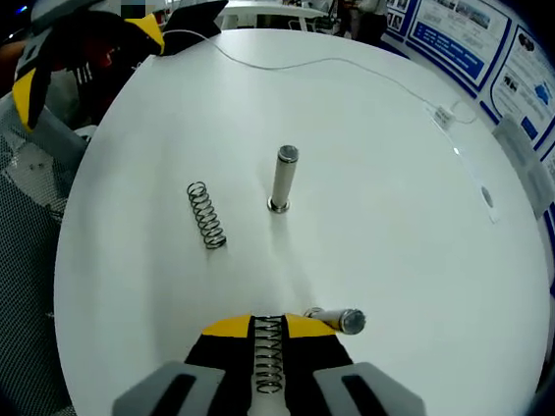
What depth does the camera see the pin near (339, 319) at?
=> 7 cm
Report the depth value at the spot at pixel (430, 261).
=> 15 cm
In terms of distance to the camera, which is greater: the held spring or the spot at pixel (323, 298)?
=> the spot at pixel (323, 298)
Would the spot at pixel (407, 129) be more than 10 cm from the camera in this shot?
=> yes
